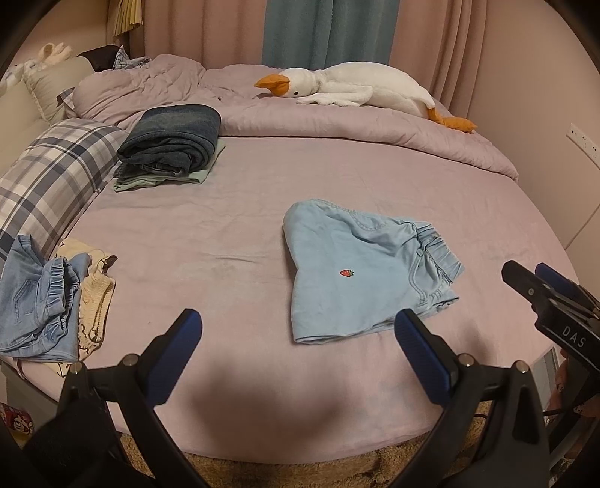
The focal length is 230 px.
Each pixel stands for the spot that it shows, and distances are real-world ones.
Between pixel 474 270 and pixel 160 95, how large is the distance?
1.094m

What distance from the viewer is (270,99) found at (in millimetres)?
660

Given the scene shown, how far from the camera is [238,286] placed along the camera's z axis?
0.281 meters

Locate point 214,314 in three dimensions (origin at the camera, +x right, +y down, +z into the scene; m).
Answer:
(-0.102, 0.081, 0.252)

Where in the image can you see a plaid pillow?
(48, 180)

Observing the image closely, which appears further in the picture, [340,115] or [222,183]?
[340,115]

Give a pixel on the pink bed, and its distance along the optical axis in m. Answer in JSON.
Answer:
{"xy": [225, 232], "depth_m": 0.340}

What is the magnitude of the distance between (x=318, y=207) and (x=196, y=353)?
0.777 feet

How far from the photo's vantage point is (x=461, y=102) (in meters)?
1.144

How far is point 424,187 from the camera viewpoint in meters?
0.493

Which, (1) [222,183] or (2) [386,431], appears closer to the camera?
(2) [386,431]

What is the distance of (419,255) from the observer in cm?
28.5

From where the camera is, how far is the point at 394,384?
0.683 feet

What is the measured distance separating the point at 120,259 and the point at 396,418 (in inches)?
17.13

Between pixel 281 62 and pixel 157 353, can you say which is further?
pixel 281 62

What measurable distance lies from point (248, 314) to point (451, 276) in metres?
0.260

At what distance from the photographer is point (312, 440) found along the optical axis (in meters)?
0.167

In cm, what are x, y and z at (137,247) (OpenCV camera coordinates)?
(-26.2, 0.3, 30.3)

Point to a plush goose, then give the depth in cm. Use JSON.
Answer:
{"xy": [356, 89], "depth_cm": 66.3}

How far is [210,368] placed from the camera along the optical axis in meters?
0.208
